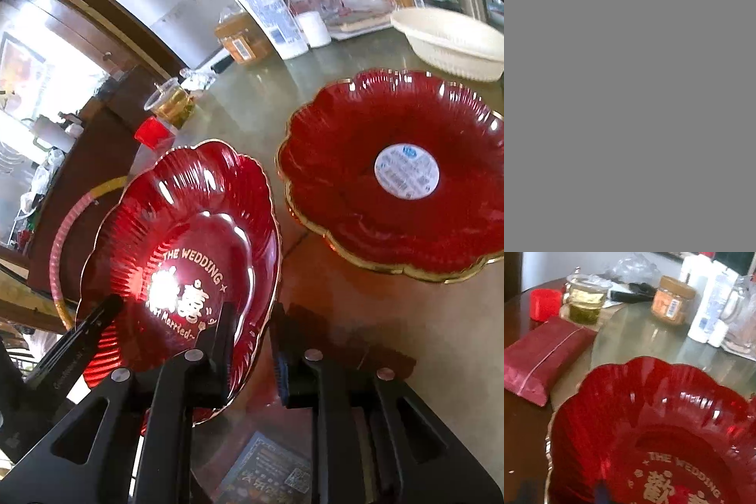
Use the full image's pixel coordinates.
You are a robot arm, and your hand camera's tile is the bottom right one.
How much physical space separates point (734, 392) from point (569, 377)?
0.571ft

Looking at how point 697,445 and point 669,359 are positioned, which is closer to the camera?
point 697,445

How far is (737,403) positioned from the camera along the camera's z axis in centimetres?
19.2

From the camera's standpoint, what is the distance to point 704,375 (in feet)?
0.644

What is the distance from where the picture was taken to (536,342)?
0.258 metres

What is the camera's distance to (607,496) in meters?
0.090

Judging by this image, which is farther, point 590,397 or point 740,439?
point 740,439

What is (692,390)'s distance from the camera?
0.195 meters

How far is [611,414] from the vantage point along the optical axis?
6.10 inches

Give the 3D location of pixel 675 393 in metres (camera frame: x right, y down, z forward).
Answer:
(0.040, 0.012, 0.192)

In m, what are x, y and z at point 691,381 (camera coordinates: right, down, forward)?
(0.056, 0.001, 0.194)

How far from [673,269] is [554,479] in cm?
163.8

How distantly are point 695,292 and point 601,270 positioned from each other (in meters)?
1.334

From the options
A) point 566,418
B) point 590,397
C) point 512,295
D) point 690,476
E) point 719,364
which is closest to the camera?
point 566,418

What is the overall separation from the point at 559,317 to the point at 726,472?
1.013 feet

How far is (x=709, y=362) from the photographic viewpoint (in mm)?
394

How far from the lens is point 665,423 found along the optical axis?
18.5 cm
